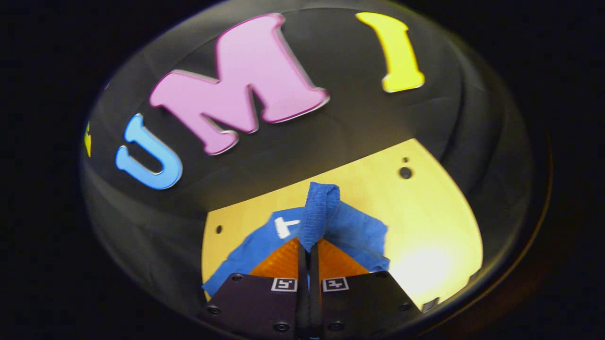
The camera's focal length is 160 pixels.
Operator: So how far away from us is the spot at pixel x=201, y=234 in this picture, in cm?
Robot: 62.2 cm
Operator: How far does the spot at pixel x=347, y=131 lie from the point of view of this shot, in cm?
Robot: 40.1 cm
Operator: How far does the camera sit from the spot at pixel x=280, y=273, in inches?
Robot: 2.8 in
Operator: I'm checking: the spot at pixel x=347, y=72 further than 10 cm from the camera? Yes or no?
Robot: yes
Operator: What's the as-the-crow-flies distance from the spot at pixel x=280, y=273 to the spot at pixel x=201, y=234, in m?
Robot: 0.837 m
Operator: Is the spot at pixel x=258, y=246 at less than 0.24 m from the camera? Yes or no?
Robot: no
